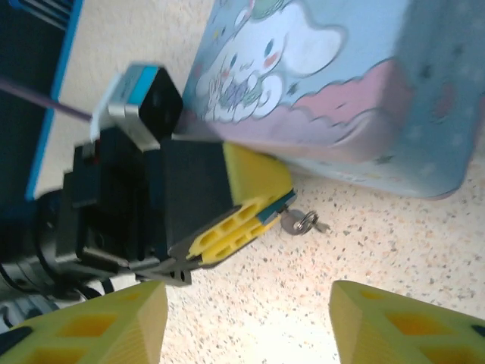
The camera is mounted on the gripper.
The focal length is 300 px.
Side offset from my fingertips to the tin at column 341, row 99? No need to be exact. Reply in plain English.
Best guess: 0.03 m to the right.
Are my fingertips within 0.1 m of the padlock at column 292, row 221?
yes
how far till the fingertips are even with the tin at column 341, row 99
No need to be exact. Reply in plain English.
About 0.03 m.
